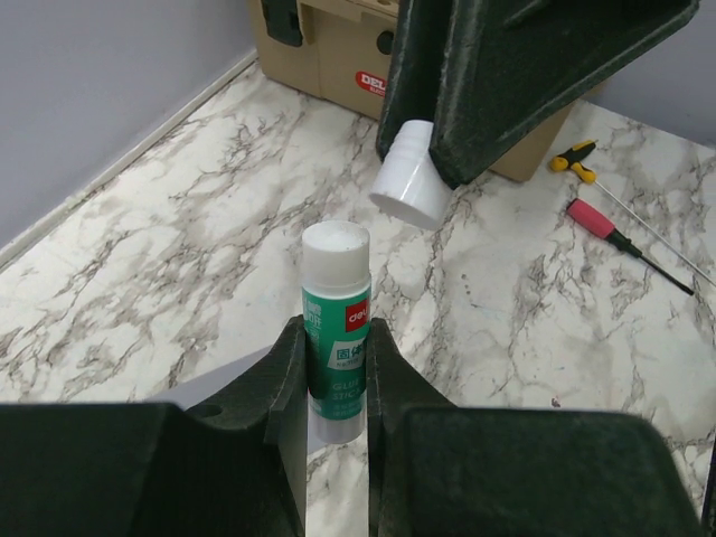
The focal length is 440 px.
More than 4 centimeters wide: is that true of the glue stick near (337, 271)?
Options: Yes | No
No
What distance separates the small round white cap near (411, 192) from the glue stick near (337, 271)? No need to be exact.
3 centimeters
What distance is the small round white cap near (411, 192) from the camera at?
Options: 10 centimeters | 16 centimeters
10 centimeters
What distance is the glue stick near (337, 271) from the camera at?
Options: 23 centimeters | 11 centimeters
11 centimeters
